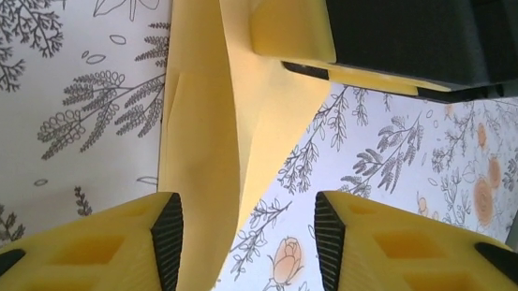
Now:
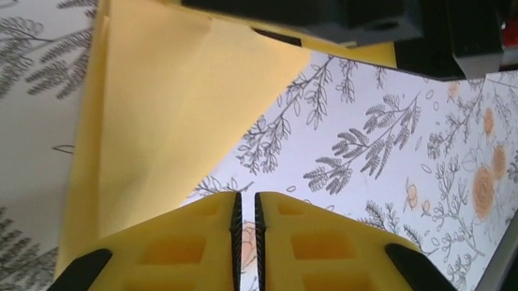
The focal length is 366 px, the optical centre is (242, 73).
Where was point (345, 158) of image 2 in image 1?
[364, 176]
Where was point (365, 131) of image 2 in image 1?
[379, 150]
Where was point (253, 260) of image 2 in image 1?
[297, 272]
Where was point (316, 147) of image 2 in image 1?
[340, 167]
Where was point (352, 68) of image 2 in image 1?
[364, 95]
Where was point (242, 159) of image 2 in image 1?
[282, 181]
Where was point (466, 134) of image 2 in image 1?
[464, 148]
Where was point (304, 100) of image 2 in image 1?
[328, 126]
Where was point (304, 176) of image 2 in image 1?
hidden
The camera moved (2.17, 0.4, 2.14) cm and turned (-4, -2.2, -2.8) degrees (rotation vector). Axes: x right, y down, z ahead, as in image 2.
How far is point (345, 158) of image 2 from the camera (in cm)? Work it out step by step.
Same point in image 1: (364, 176)
Lens distortion: small
Without the rotation = (364, 176) rotated by (4, 2.2, 2.8) degrees = (373, 156)
Shift in x = 373 − 345 = 28 px
Pixels from centre = 373 − 242 = 131 px
Depth = (focal length × move right − pixels from centre × move ahead) / shift = (366 × 2.17 − 131 × 2.14) / 28 = (794.22 − 280.34) / 28 = 513.88 / 28 = 18.4 cm
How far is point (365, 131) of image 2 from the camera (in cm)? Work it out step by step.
Same point in image 1: (379, 150)
Lens distortion: small
Without the rotation = (379, 150) rotated by (4, 2.2, 2.8) degrees = (390, 132)
Shift in x = 390 − 365 = 25 px
Pixels from centre = 390 − 242 = 148 px
Depth = (focal length × move right − pixels from centre × move ahead) / shift = (366 × 2.17 − 148 × 2.14) / 25 = (794.22 − 316.72) / 25 = 477.5 / 25 = 19.1 cm
